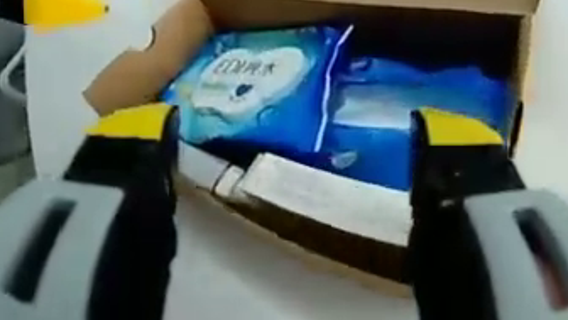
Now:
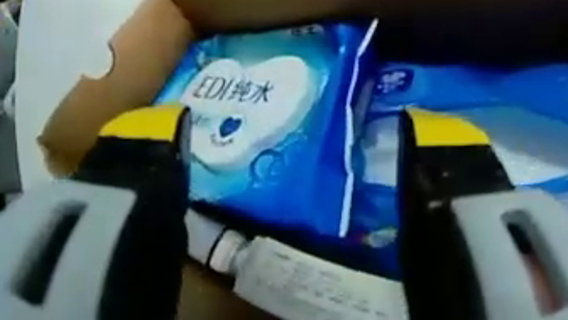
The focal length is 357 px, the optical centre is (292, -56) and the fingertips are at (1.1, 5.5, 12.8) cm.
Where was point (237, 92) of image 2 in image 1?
[249, 68]
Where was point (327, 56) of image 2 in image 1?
[316, 47]
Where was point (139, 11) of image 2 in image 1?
[176, 5]
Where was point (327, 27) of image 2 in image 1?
[318, 28]
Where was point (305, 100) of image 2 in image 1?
[299, 73]
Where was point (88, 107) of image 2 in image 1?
[129, 73]
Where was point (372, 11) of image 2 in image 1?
[350, 19]
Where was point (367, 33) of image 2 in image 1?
[345, 32]
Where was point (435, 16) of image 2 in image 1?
[391, 26]
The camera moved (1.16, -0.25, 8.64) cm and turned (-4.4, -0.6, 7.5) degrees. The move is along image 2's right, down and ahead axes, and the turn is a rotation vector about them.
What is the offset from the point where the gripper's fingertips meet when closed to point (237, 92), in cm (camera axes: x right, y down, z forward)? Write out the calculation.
Match in image 1: (249, 68)
Lens distortion: small
Without the rotation = (249, 68) rotated by (4.4, 0.6, -7.5) degrees = (268, 42)
Parallax in y = 42 − 92 = -50 px
Pixels from centre = 42 − (-56) = 98 px
Depth = (focal length × move down − pixels from centre × move ahead) ÷ parallax = (357 × (-0.25) − 98 × 8.64) ÷ (-50) = (-89.25 − 846.72) ÷ (-50) = -935.97 ÷ (-50) = 18.7 cm
Right of the camera ≈ -3.1 cm
Down from the camera ≈ 8.3 cm
From the fingertips = (right, down, depth) − fingertips = (-3.1, 8.3, 18.7) − (1.1, 5.5, 12.8) = (-4.2, 2.8, 5.9) cm
Would closing now pinch that exact spot? no
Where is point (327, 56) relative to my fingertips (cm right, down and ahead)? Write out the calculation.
Match in image 1: (316, 47)
Lens distortion: small
Without the rotation = (316, 47) rotated by (4.4, 0.6, -7.5) degrees = (331, 14)
Parallax in y = 14 − 56 = -42 px
Pixels from centre = 14 − (-56) = 70 px
Depth = (focal length × move down − pixels from centre × move ahead) ÷ parallax = (357 × (-0.25) − 70 × 8.64) ÷ (-42) = (-89.25 − 604.8) ÷ (-42) = -694.05 ÷ (-42) = 16.5 cm
Right of the camera ≈ 1.6 cm
Down from the camera ≈ 5.4 cm
From the fingertips = (right, down, depth) − fingertips = (1.6, 5.4, 16.5) − (1.1, 5.5, 12.8) = (0.5, -0.1, 3.7) cm
Would closing now pinch that exact spot? no
